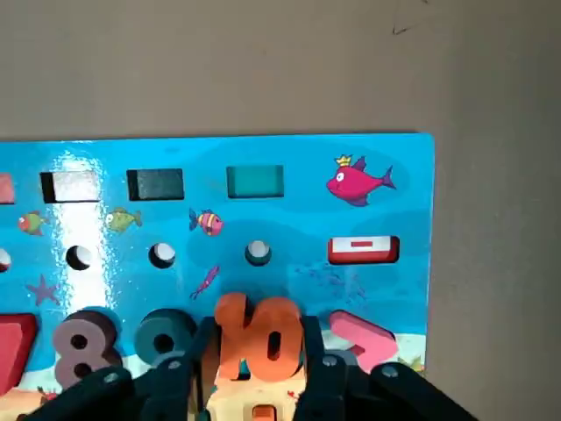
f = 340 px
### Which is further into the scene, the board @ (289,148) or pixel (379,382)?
board @ (289,148)

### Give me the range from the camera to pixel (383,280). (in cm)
16

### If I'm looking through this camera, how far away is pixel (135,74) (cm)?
15

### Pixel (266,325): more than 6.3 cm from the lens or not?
Yes.

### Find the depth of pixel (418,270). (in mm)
163

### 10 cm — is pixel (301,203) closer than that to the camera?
No.

